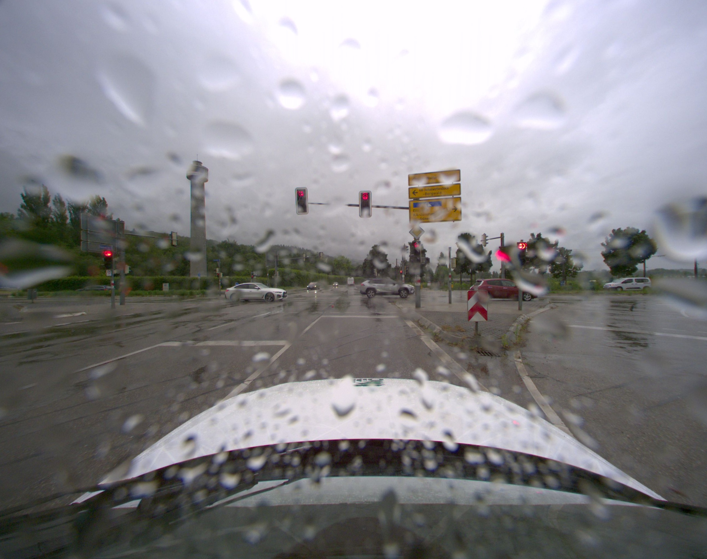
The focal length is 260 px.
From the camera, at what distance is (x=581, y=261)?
52520 millimetres

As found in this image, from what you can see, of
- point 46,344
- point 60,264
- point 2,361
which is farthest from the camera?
point 60,264

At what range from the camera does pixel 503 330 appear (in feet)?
21.2

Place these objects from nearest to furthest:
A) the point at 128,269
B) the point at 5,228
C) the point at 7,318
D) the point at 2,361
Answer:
1. the point at 2,361
2. the point at 7,318
3. the point at 128,269
4. the point at 5,228

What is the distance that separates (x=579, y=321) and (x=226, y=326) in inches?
508

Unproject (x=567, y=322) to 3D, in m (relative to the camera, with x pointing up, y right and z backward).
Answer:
(-1.58, 7.48, -9.47)

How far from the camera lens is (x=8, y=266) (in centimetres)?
6935

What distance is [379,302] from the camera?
72.3ft

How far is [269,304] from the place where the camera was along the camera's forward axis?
57.4 ft

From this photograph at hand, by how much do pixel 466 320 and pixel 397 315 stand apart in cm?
487

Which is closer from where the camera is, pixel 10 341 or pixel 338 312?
pixel 10 341

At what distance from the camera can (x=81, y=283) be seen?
44.7 m

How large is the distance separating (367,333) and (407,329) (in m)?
1.31

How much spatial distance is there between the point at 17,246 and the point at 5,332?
332ft

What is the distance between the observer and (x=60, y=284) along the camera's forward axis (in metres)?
44.4

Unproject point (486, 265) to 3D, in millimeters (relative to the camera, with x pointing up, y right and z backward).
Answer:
(2001, 21188, -43799)

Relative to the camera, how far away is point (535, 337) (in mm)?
7136

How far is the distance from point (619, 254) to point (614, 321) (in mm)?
41705

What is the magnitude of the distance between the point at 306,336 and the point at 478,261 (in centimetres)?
4295

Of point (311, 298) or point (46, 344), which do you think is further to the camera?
point (311, 298)

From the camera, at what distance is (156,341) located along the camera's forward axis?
7099 millimetres

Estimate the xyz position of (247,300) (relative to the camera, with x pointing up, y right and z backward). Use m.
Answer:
(-1.67, -8.45, -20.12)

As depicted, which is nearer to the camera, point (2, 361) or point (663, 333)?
point (2, 361)
